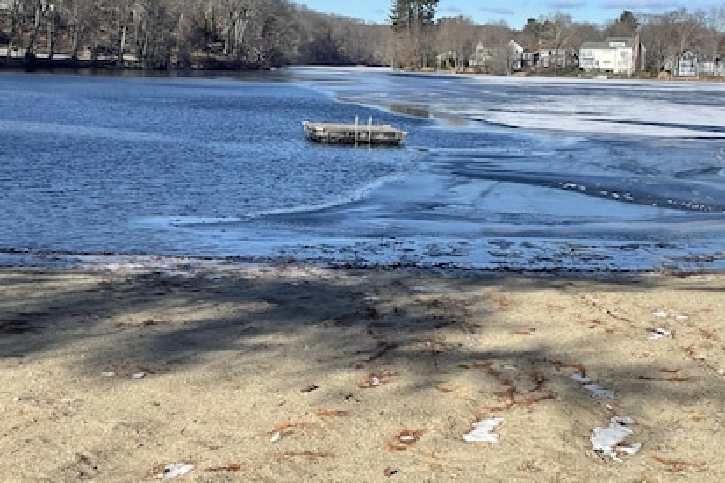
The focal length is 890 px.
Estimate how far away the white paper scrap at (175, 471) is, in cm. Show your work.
Endpoints: (156, 475), (194, 467)
Actual span ≈ 18.4 cm
Apparent span = sqrt((194 - 156)^2 + (475 - 467)^2) = 39 px
Distance = focal length * actual span / apparent span = 890 * 18.4 / 39 = 419.9 cm
